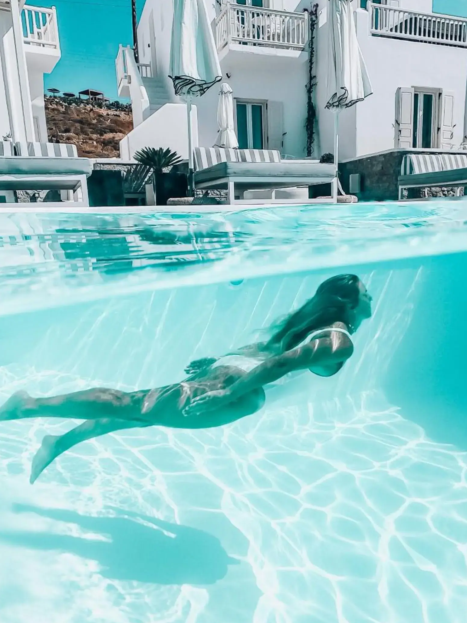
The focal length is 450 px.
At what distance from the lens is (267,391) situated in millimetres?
4263

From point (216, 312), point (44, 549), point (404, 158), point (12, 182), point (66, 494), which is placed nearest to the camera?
point (44, 549)

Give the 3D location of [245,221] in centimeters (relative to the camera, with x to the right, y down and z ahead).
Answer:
(14, -98, 486)

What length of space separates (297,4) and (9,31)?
847cm

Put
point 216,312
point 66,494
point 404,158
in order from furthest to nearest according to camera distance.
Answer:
1. point 404,158
2. point 216,312
3. point 66,494

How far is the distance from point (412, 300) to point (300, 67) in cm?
877

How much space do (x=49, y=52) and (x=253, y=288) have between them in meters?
9.83

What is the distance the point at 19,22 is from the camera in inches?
340

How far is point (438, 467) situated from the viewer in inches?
136

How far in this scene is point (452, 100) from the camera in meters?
12.9

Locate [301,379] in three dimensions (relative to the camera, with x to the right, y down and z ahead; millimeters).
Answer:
(743, 730, 4846)

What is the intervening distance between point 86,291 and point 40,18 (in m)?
11.6

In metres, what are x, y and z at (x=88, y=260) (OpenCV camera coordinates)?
(-1.24, -0.44, 3.94)

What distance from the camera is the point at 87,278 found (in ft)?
13.3

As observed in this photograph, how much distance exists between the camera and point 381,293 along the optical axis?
26.3ft

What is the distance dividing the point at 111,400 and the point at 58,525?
1.00 meters

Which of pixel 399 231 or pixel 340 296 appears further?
pixel 399 231

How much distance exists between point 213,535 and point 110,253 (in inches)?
95.9

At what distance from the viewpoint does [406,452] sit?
147 inches

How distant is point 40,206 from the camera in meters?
6.23

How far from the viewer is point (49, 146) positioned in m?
7.28

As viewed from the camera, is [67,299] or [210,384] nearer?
[210,384]

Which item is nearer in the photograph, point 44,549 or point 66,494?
point 44,549
